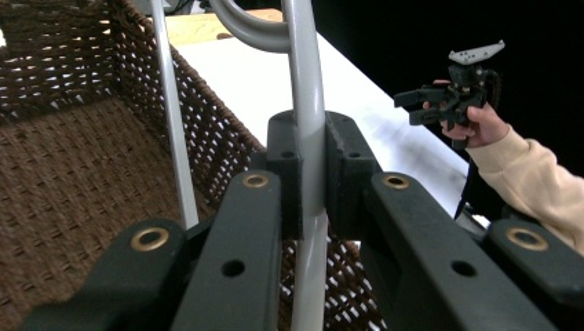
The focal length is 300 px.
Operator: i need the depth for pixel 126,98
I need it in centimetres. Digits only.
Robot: 34.0
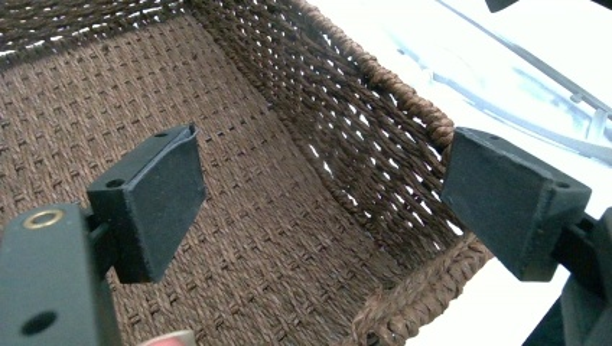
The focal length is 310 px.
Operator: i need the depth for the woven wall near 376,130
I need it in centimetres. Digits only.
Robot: 17.9
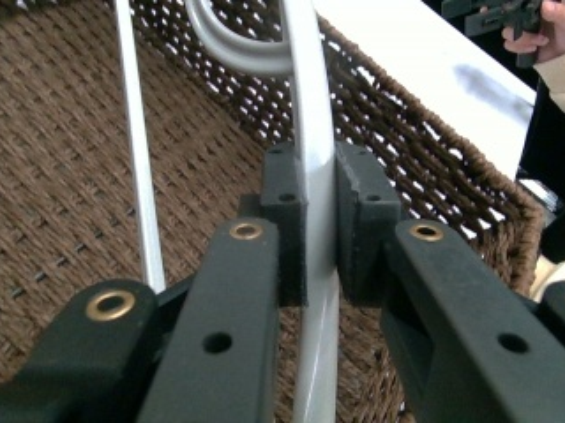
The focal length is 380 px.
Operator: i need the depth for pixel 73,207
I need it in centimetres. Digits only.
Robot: 23.1
